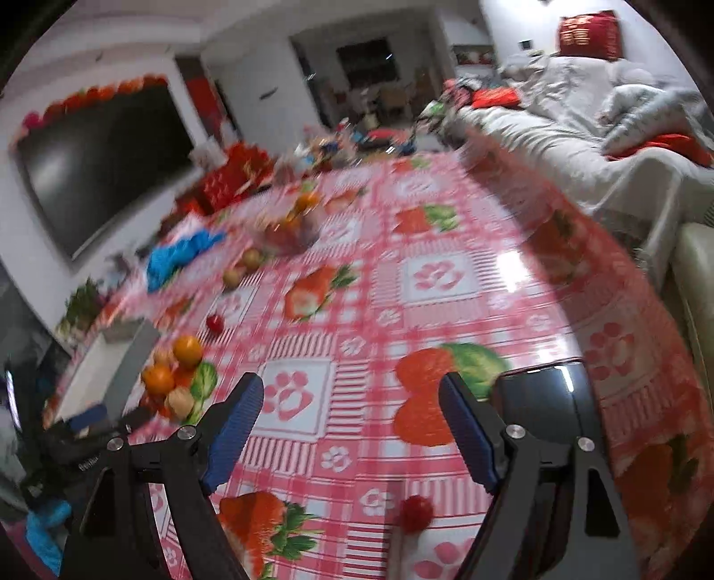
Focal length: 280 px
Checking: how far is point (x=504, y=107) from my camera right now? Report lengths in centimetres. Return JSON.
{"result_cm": 144}
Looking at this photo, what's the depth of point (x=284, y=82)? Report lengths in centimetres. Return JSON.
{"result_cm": 328}
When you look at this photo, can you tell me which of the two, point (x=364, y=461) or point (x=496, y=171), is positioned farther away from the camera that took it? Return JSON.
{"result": "point (x=496, y=171)"}
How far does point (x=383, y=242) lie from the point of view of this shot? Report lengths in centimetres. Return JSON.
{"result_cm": 33}
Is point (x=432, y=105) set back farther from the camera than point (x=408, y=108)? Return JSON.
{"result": false}
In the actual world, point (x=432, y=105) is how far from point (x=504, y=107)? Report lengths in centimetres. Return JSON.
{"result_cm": 66}
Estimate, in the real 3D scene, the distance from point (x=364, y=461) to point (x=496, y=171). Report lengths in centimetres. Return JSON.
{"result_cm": 43}
